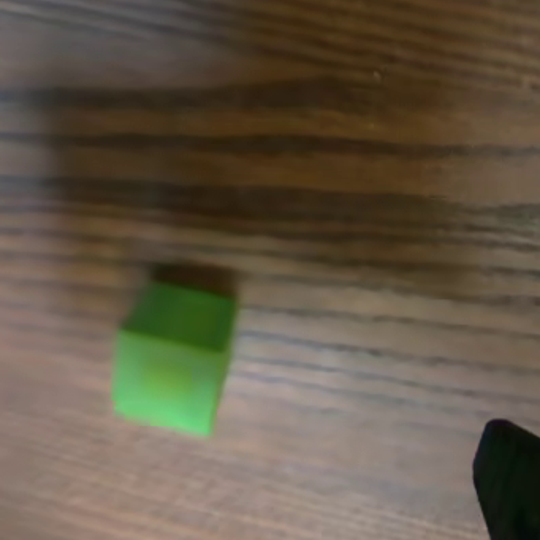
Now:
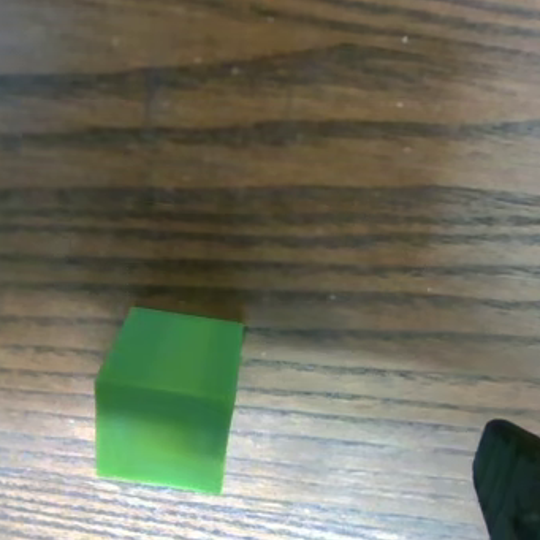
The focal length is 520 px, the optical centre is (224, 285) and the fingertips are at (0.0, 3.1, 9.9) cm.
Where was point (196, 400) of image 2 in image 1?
[193, 356]
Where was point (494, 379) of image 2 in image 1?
[451, 362]
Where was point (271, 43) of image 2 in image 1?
[267, 73]
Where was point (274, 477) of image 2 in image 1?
[263, 437]
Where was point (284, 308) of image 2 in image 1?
[274, 289]
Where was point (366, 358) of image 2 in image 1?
[342, 337]
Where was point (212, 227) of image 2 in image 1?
[218, 218]
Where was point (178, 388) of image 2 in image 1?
[180, 349]
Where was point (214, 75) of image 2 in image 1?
[221, 96]
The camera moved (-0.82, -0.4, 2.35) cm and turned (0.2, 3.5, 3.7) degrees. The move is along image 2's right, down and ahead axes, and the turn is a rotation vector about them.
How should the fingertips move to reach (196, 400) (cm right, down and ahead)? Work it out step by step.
Match in image 1: (193, 356)
Lens distortion: small
Corrected for the turn = (193, 356) rotated by (-0.2, -3.5, -3.7) degrees = (166, 361)
Disparity in y = 361 - 400 = -39 px
Pixels from centre = 361 - 285 = 76 px
Depth = (focal length * move down - pixels from centre * move ahead) / disparity = (520 * (-0.4) - 76 * 2.35) / (-39) = (-208 - 178.6) / (-39) = -386.6 / (-39) = 9.9 cm
Right of the camera = (x - centre x) * depth / focal length = (196 - 224) * 9.9 / 520 = -0.5 cm
Down from the camera = (y - centre y) * depth / focal length = (400 - 285) * 9.9 / 520 = 2.2 cm
From the fingertips = (right, down, depth) - fingertips = (-0.5, 2.2, 9.9) - (0.0, 3.1, 9.9) = (-0.5, -0.9, 0.0) cm
Between the fingers? yes
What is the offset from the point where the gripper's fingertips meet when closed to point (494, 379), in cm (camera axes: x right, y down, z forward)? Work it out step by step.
Match in image 1: (451, 362)
Lens distortion: small
Corrected for the turn = (451, 362) rotated by (-0.2, -3.5, -3.7) degrees = (419, 349)
Disparity in x = 419 - 494 = -75 px
Pixels from centre = 419 - 224 = 195 px
Depth = (focal length * move right - pixels from centre * move ahead) / disparity = (520 * (-0.82) - 195 * 2.35) / (-75) = (-426.4 - 458.25) / (-75) = -884.65 / (-75) = 11.8 cm
Right of the camera = (x - centre x) * depth / focal length = (494 - 224) * 11.8 / 520 = 6.1 cm
Down from the camera = (y - centre y) * depth / focal length = (379 - 285) * 11.8 / 520 = 2.1 cm
From the fingertips = (right, down, depth) - fingertips = (6.1, 2.1, 11.8) - (0.0, 3.1, 9.9) = (6.1, -1.0, 1.9) cm
Between the fingers? no
